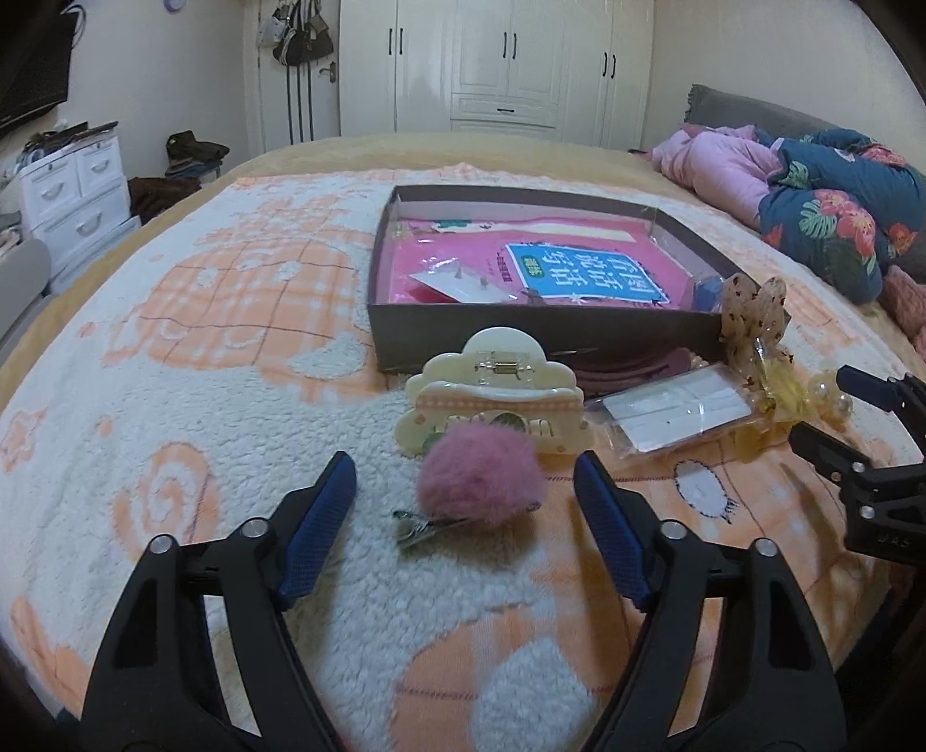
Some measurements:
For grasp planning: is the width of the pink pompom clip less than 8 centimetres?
Yes.

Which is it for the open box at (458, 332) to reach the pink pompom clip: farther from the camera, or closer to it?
closer

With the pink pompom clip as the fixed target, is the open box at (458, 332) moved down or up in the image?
down

